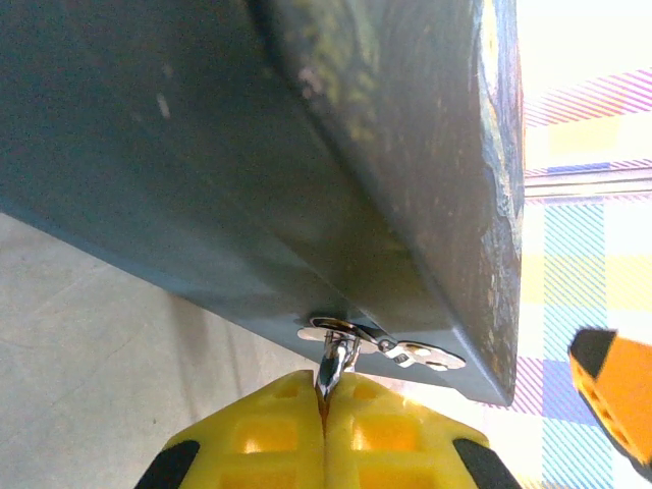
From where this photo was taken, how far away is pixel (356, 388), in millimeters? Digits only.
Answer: 82
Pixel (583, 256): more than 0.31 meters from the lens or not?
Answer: Yep.
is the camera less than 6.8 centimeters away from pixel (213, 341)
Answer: Nope.
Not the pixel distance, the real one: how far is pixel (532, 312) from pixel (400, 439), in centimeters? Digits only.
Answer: 68.9
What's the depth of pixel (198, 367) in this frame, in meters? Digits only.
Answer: 0.112
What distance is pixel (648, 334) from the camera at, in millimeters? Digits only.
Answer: 583
